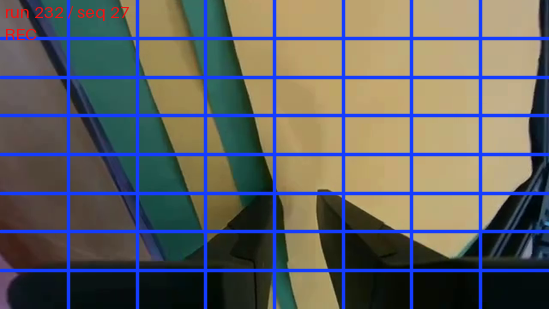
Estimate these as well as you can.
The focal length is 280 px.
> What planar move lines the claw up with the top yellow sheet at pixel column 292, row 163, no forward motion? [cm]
0.3 centimetres left; 1.1 centimetres up
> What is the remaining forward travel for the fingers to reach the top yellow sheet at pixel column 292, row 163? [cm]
1.3 centimetres
